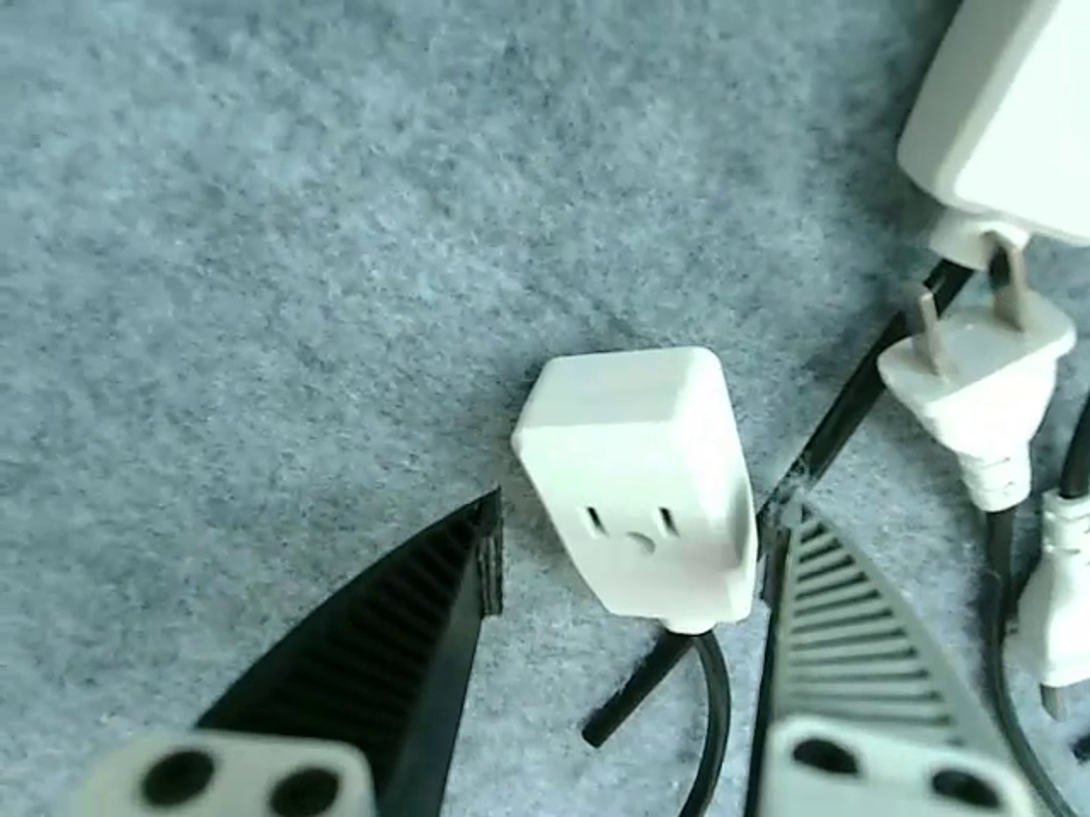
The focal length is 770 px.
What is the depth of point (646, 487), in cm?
11.2
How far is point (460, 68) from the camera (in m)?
0.11
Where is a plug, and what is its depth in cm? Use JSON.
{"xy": [625, 443], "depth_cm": 10.8}
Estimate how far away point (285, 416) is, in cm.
13.9
